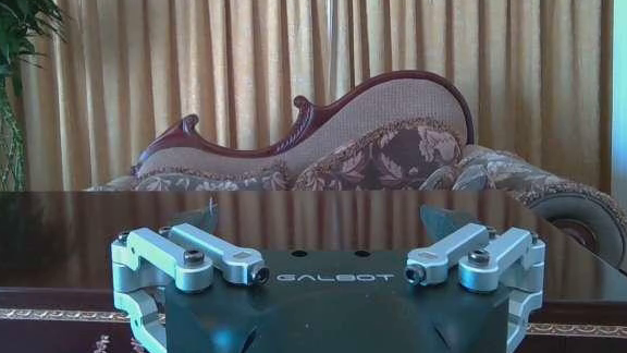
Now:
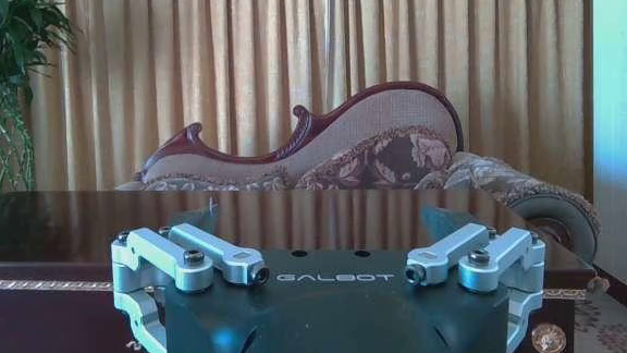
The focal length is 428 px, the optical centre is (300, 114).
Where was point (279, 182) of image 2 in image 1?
[278, 177]
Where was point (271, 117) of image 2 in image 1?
[271, 108]
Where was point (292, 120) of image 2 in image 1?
[293, 111]
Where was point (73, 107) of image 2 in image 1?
[66, 98]
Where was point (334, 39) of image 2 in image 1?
[337, 26]
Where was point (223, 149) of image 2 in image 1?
[221, 142]
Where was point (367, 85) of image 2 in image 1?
[371, 74]
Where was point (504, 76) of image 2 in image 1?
[516, 65]
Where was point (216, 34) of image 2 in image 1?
[213, 21]
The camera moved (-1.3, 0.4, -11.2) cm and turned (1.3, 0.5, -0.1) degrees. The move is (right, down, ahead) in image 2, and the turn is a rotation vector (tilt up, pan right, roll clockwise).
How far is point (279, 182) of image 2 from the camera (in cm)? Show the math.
In image 1: (278, 177)
Lens distortion: small
Without the rotation = (278, 177) rotated by (-1.3, -0.5, 0.1) degrees = (274, 187)
Disparity in x = 274 - 279 = -5 px, too small to triangulate
Estimated depth: about 200.0 cm
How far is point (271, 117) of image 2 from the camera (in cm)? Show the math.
In image 1: (271, 108)
Lens distortion: small
Without the rotation = (271, 108) rotated by (-1.3, -0.5, 0.1) degrees = (267, 118)
Disparity in x = 267 - 271 = -4 px, too small to triangulate
Estimated depth: about 276.3 cm
